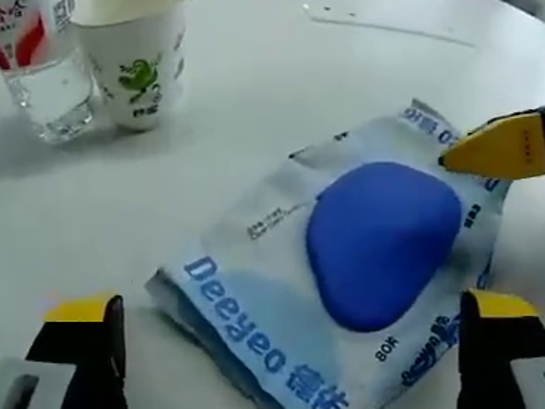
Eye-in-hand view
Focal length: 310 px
Operator: Say the depth of the spot at (154, 260). [cm]
Robot: 14.4 centimetres
Operator: From the spot at (235, 251), how far is the spot at (304, 76) (cm)?
Robot: 17.1 centimetres
Operator: So how far away from us is the spot at (304, 76) in this picture (cm)?
Robot: 24.5 centimetres
Operator: How big is the depth gap between the spot at (172, 177) and the spot at (235, 251) (cm)?
Robot: 3.2 centimetres
Operator: whats closer to the camera the spot at (395, 40) or the spot at (55, 200)
Robot: The spot at (55, 200)
Operator: How far apart are the spot at (70, 284) and the spot at (55, 200) in real space, point to point (cm)?
Robot: 5.5 centimetres
Operator: how far apart the spot at (154, 260) and the spot at (172, 177)
[cm]
Robot: 5.1 centimetres
Operator: Is the separation between the spot at (70, 284) and the camera under 10 centimetres?
Robot: Nope
